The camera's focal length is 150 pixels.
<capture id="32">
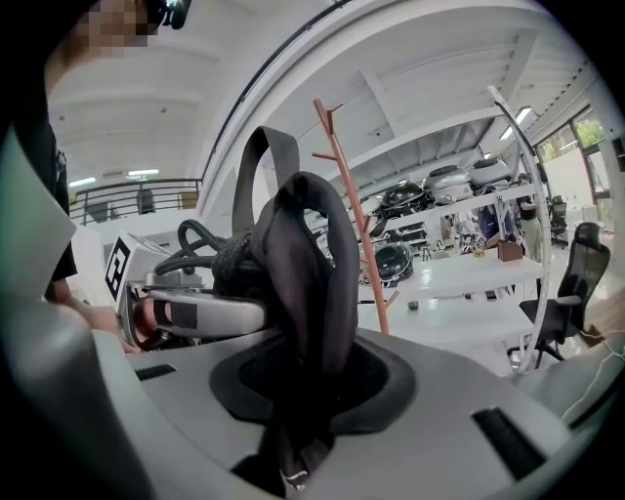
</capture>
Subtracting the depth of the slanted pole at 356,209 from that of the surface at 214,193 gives 1.727 meters.
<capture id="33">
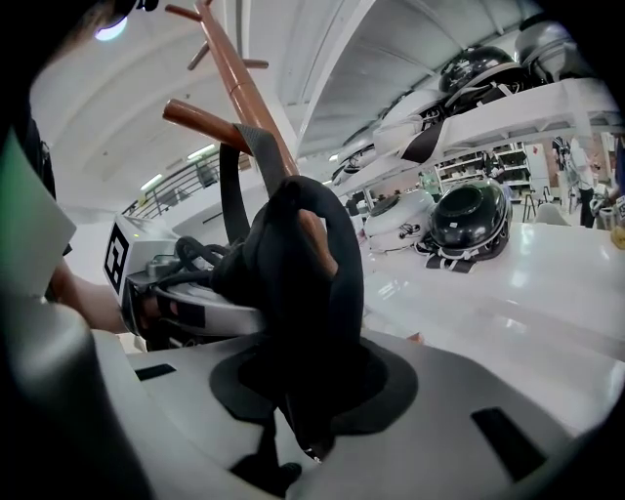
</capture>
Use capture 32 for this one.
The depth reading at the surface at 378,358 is 0.058 meters.
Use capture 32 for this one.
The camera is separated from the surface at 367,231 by 0.516 meters.
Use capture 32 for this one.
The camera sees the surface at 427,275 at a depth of 0.917 meters.
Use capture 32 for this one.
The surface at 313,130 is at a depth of 1.677 meters.
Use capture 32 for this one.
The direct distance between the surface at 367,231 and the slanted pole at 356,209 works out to 0.090 meters.
